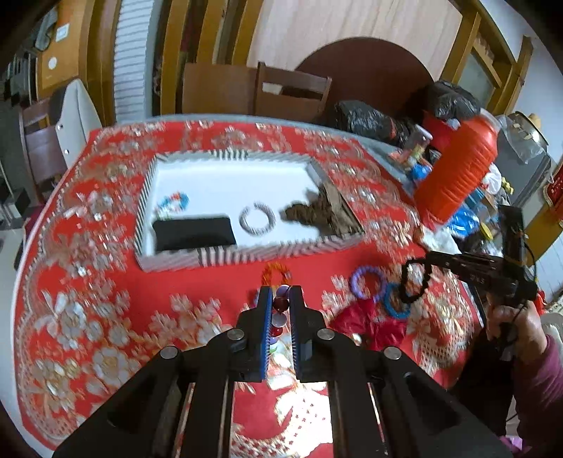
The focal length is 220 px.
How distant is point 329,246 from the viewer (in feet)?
1.056

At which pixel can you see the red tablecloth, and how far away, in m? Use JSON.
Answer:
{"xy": [197, 282], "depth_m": 0.252}

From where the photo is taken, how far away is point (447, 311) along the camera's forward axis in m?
0.313

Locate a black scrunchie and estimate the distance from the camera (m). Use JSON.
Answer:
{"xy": [415, 282], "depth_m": 0.342}

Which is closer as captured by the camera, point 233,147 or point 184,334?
point 184,334

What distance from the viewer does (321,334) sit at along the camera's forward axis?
7.4 centimetres

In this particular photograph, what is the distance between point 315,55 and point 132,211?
1226 millimetres

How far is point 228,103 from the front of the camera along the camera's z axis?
90.1 centimetres

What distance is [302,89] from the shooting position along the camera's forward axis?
903mm

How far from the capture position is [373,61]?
0.912 m

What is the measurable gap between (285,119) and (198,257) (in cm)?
96.6

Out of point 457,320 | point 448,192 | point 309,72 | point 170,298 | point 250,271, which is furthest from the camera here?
point 309,72

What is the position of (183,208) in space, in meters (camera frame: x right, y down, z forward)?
(-0.156, -0.044, 0.315)

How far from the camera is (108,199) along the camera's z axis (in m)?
0.290

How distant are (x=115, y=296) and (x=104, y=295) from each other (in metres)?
0.019

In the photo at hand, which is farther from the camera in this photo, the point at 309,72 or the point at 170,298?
the point at 309,72

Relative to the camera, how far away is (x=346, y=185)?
485mm

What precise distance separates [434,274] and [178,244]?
0.471m

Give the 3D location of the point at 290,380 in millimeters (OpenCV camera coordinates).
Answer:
(9, 159, 202)

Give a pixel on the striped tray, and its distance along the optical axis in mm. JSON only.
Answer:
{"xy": [246, 252], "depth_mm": 265}
